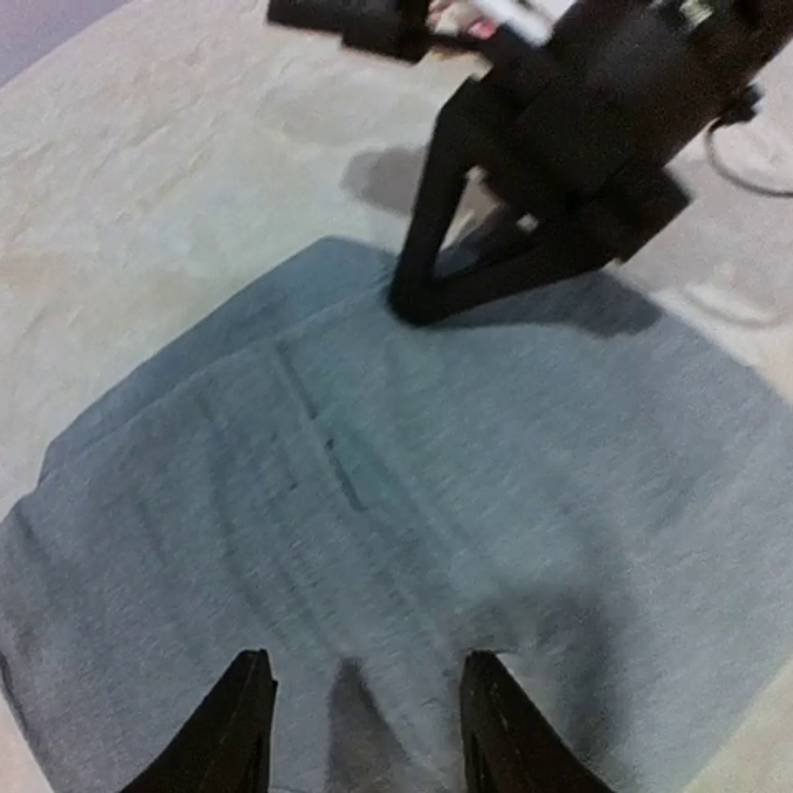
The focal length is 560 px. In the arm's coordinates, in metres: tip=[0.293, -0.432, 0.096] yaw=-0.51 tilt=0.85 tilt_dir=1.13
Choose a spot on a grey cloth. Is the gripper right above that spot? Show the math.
Grey cloth: pixel (546, 479)
Going straight down, the gripper lands at: (381, 658)
Offset right in the picture ≈ 0.049 m
Offset up in the picture ≈ 0.050 m
Picture right, in the arm's axes = (cos(yaw), sin(yaw)) = (cos(-0.51), sin(-0.51)) = (0.873, -0.488)
Picture up, in the arm's axes = (-sin(yaw), cos(yaw)) = (0.488, 0.873)
Move = offset right × picture right + offset up × picture up = 0.049 × (0.873, -0.488) + 0.050 × (0.488, 0.873) = (0.067, 0.020) m
Goal = tip + move = (0.293, -0.432) + (0.067, 0.020) = (0.360, -0.412) m
Distance to move = √(0.067² + 0.020²) = 0.070 m
Lined up (within 0.02 m)? 0.070 ≥ 0.02, so no
